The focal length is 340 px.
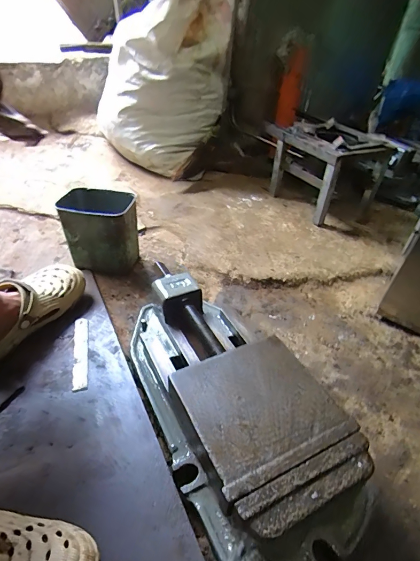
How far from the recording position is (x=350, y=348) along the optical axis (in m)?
0.667

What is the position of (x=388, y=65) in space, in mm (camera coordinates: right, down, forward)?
(1004, -1196, 1998)

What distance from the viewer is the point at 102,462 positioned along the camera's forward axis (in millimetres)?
446

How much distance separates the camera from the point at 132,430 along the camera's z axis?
1.602 ft

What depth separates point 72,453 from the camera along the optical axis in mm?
458

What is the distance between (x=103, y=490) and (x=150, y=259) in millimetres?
569

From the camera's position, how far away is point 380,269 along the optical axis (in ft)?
2.830

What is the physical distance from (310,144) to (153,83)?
55.8cm

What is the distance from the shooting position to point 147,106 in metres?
1.238

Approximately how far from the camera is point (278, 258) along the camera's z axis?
2.866 ft

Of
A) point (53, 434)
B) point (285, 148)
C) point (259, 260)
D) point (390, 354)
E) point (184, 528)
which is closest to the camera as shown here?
point (184, 528)

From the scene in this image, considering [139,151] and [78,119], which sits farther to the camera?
[78,119]

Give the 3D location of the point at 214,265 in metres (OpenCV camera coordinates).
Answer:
(0.011, -0.035, 0.860)

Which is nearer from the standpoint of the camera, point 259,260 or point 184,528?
point 184,528

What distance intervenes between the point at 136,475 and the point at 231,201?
2.901 ft

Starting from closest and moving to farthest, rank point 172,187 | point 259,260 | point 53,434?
point 53,434, point 259,260, point 172,187

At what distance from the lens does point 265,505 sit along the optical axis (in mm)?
323

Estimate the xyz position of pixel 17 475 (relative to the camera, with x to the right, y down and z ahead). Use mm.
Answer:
(-257, 260, 432)

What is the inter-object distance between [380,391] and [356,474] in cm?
26.8

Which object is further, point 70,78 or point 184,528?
point 70,78

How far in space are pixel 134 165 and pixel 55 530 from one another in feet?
4.109

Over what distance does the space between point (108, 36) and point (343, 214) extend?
172.0 cm

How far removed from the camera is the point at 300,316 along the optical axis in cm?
73.6
